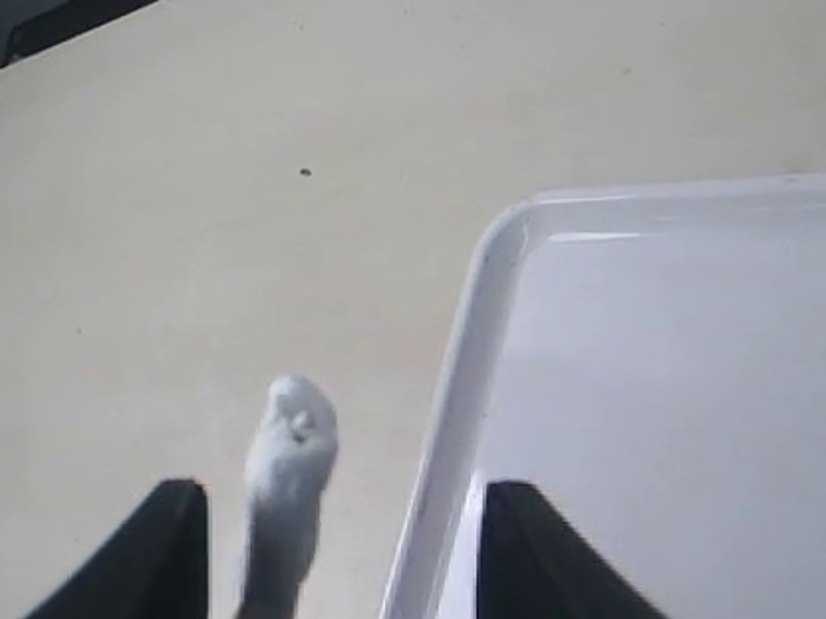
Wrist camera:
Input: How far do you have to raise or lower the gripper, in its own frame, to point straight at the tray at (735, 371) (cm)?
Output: down by 6.6 centimeters
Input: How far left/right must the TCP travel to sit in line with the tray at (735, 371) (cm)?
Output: right by 12.9 centimeters
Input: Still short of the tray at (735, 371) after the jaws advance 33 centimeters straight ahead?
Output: no
